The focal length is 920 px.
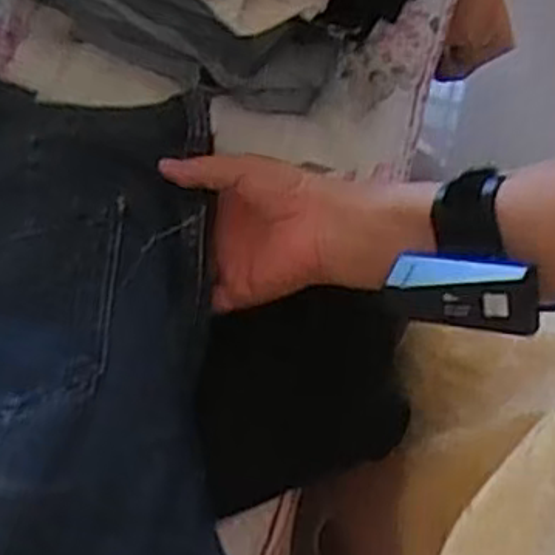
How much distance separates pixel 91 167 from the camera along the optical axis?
1.859 ft

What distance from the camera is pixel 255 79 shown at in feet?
2.150

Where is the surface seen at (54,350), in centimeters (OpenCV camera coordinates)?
(-12.3, 3.8, 52.8)

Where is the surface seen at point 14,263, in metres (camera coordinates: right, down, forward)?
(-0.156, -0.010, 0.559)

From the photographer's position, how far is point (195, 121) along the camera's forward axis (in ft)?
1.934

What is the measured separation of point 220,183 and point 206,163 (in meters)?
0.015

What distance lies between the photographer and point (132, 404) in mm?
513

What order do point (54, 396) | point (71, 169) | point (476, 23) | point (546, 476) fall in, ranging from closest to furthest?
point (546, 476) → point (54, 396) → point (71, 169) → point (476, 23)

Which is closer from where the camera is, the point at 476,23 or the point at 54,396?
the point at 54,396

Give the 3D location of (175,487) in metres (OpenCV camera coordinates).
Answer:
(-0.052, 0.106, 0.500)

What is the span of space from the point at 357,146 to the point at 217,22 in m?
0.143

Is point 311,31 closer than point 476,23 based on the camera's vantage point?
Yes

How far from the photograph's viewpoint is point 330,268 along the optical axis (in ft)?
1.692

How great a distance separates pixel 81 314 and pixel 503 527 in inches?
11.12

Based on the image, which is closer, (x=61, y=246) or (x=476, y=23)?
(x=61, y=246)

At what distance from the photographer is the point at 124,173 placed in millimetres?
558

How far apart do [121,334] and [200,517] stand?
0.346ft

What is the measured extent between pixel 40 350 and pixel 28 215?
0.089 m

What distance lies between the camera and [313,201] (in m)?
0.519

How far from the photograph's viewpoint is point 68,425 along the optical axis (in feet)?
1.670

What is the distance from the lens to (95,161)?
567 mm

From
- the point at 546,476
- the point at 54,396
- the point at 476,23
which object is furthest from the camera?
the point at 476,23

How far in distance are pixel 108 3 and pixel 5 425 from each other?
0.345m
